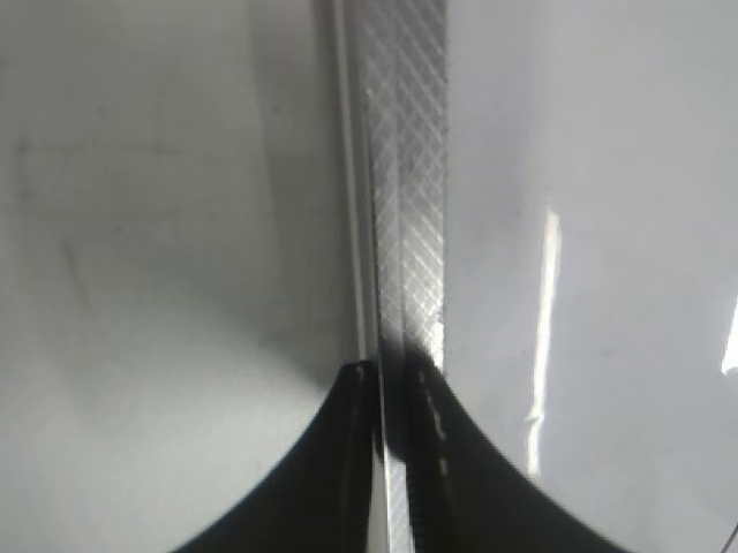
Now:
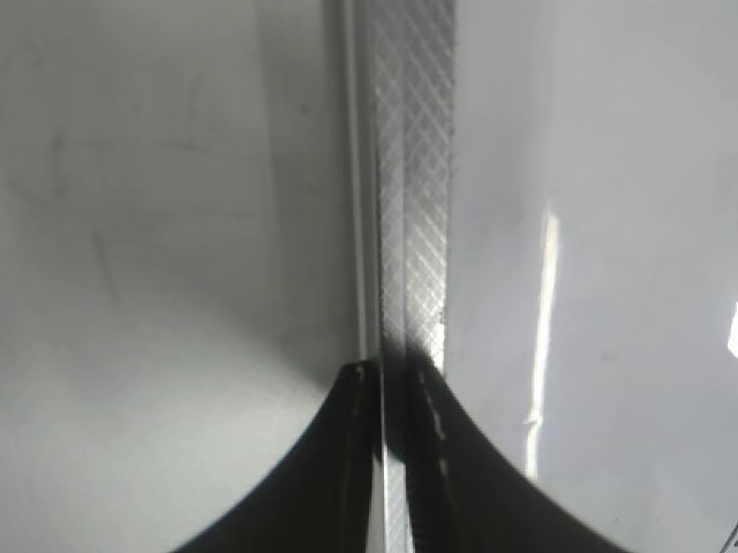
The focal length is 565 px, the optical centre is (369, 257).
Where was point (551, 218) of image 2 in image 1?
[550, 214]
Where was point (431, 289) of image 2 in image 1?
[429, 289]
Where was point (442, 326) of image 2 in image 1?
[440, 325]
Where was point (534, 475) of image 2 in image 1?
[536, 471]
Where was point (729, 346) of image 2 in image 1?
[729, 344]
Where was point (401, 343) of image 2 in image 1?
[400, 343]
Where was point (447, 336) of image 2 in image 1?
[446, 335]
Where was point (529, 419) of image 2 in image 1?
[531, 416]
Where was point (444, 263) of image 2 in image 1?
[441, 262]
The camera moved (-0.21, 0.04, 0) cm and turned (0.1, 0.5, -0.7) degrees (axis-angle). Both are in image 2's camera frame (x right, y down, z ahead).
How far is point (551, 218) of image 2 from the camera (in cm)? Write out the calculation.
In image 1: (550, 214)
Lens distortion: small
With the camera's turn undone = (550, 214) rotated by (-0.1, -0.5, 0.7) degrees = (545, 217)
Parallax in x = 545 - 551 = -6 px, too small to triangulate
Depth ~ 12.3 cm
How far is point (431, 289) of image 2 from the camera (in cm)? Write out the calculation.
In image 1: (429, 289)
Lens distortion: small
With the camera's turn undone = (429, 289) rotated by (-0.1, -0.5, 0.7) degrees = (424, 291)
Parallax in x = 424 - 431 = -7 px, too small to triangulate
Depth ~ 11.3 cm
